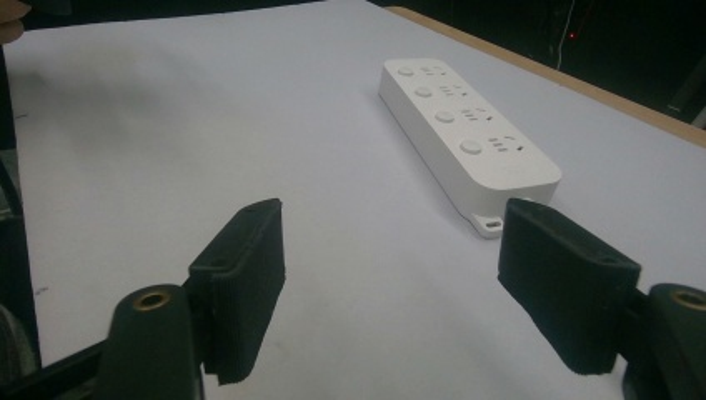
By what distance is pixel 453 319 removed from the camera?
188mm

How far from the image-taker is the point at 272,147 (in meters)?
0.288

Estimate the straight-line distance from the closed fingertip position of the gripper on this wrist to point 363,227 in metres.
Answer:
0.119

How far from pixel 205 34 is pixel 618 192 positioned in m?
0.478

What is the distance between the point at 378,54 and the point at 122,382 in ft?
1.511

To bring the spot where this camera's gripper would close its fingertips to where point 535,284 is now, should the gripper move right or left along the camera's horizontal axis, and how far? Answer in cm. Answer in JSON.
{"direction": "right", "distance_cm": 3.5}

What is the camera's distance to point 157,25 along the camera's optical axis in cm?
46.5

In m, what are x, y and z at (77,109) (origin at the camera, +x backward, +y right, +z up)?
(-0.304, -0.233, 0.077)

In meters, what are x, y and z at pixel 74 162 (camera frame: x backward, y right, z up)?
(-0.253, -0.196, 0.026)

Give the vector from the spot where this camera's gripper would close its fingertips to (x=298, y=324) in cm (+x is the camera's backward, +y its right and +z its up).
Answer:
(-6.6, -3.5, -5.5)

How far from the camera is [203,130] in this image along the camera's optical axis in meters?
0.296

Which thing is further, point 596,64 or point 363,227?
point 596,64

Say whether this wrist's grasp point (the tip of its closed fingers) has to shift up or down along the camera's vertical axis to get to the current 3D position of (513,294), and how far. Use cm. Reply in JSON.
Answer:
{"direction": "down", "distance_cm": 1.8}

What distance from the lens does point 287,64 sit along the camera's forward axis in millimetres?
411

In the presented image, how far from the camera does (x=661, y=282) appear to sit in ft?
0.710

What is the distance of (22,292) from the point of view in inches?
7.29

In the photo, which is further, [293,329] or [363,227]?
[363,227]

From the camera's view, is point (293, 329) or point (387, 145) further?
point (387, 145)

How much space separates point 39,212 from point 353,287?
19.4 cm

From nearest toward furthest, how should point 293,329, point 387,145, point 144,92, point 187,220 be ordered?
point 293,329 → point 187,220 → point 387,145 → point 144,92

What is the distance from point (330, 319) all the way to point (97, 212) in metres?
0.159

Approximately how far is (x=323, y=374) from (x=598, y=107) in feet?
1.325

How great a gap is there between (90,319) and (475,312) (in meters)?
0.190

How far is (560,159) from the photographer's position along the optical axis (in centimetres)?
30.8

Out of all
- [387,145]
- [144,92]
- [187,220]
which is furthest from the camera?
[144,92]

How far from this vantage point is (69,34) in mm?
417

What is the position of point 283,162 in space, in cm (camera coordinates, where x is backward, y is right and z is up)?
(-27.4, -5.2, 2.8)
